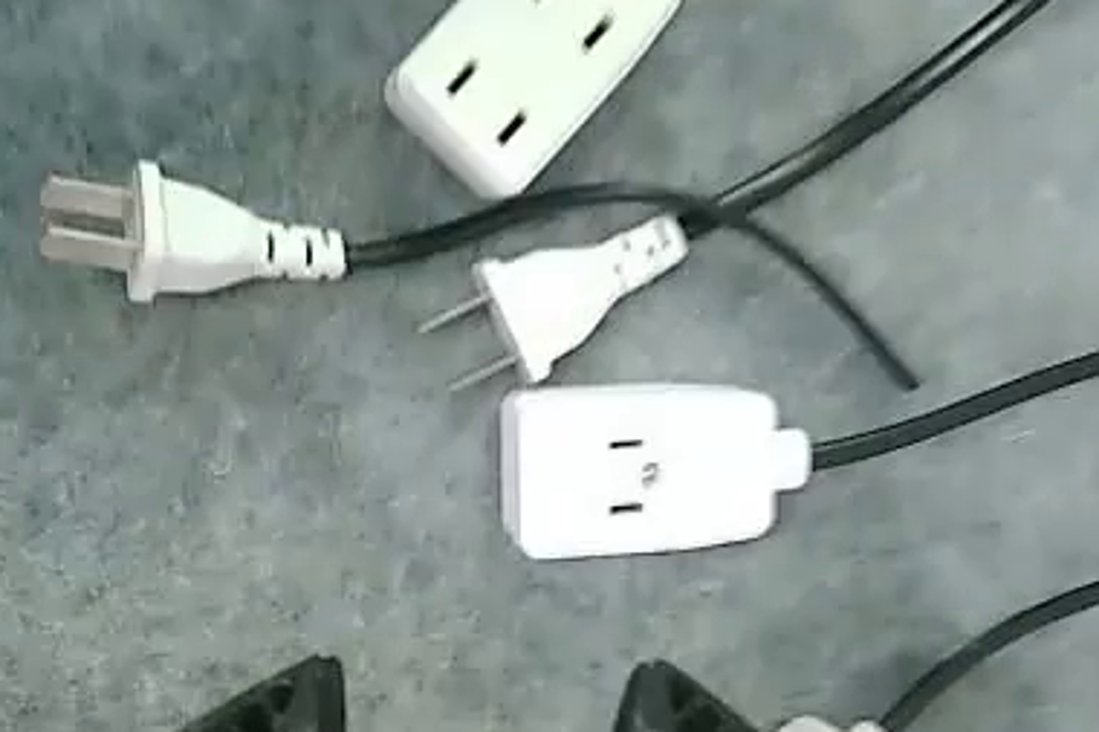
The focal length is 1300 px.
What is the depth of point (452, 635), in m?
0.26
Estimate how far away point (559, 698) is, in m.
0.27
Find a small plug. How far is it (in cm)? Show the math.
Position in the image: (553, 293)
Endpoints: (520, 254), (588, 333)
Apparent span = sqrt((588 - 520)^2 + (333 - 254)^2) = 104 px
Physical span ≈ 1.9 cm
Distance from the camera = focal length * physical span / apparent span = 1300 * 1.9 / 104 = 23.8 cm
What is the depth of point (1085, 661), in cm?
27.5
